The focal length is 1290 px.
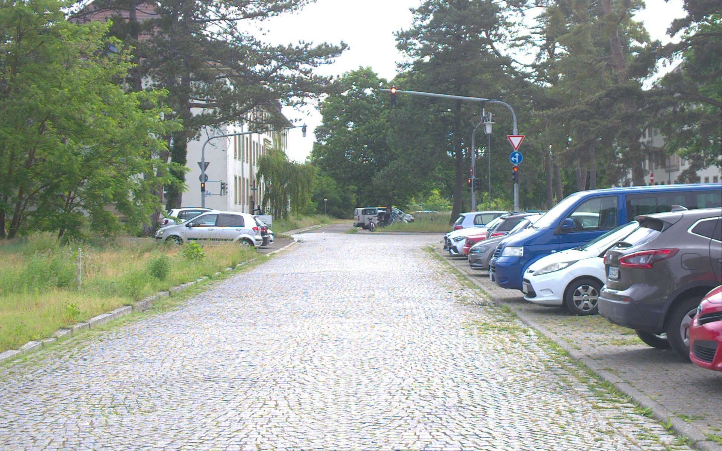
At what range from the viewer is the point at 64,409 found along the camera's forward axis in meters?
10.2

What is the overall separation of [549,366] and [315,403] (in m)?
4.11

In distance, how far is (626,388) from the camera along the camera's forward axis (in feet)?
38.2

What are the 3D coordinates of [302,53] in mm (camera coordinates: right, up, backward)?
(-2808, 8402, -64945)

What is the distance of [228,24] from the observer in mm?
67480

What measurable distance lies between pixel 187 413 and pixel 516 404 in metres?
2.63

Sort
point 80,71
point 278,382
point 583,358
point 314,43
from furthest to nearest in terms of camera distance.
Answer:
point 314,43, point 80,71, point 583,358, point 278,382

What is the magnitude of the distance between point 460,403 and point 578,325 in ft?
26.7

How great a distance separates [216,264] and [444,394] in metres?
21.3

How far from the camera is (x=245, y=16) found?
68.2 m

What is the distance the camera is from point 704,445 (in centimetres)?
876

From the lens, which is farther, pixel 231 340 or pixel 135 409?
pixel 231 340

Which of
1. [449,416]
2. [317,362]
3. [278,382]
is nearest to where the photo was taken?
[449,416]

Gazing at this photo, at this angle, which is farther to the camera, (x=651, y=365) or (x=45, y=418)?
(x=651, y=365)

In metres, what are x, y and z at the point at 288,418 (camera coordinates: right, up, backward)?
(-0.53, -1.48, -9.73)

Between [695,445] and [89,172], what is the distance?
35.3 m

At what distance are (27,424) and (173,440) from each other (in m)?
1.40

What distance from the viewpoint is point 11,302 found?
19.4 metres

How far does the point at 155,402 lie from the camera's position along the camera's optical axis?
10.6 m

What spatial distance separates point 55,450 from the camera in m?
8.35

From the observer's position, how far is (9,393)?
1121 cm

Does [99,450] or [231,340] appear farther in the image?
[231,340]

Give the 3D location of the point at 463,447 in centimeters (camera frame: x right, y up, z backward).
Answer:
(68, -146, -836)
